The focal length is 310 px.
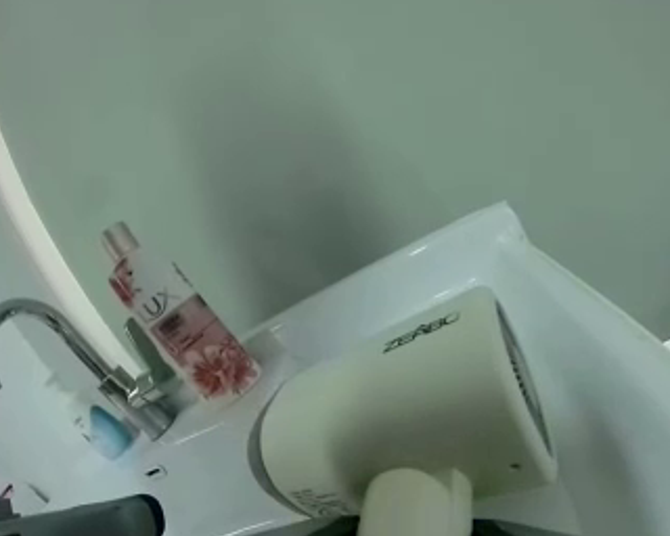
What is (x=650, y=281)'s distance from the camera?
33.7 cm

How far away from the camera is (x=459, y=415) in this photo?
0.214 ft

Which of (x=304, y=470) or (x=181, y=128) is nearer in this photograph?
(x=304, y=470)

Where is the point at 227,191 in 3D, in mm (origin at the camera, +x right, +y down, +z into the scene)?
(-158, -114, 494)

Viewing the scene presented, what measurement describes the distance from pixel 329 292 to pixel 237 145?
0.872 ft

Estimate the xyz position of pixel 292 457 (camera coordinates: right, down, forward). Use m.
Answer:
(-0.018, 0.062, 0.097)

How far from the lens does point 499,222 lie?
272 mm

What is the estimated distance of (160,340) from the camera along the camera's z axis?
1.003ft

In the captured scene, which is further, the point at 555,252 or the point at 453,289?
the point at 555,252

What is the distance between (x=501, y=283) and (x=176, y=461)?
1.358ft

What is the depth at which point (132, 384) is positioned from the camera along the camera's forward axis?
0.39 meters

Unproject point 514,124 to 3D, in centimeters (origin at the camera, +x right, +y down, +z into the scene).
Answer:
(20.6, -19.2, 36.0)

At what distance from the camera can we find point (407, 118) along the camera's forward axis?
15.66 inches

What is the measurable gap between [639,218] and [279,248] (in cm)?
52.0

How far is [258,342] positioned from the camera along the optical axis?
0.36m

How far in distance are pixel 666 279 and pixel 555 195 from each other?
0.23 metres

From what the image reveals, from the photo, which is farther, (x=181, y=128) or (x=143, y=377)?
(x=181, y=128)

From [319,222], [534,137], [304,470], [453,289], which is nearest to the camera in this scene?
[304,470]

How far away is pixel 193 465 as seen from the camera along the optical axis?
317mm

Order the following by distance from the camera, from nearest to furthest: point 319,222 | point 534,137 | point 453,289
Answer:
point 453,289 → point 534,137 → point 319,222

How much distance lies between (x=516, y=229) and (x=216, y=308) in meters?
0.48

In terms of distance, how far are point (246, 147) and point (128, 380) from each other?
342 millimetres

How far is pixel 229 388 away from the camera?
0.32m
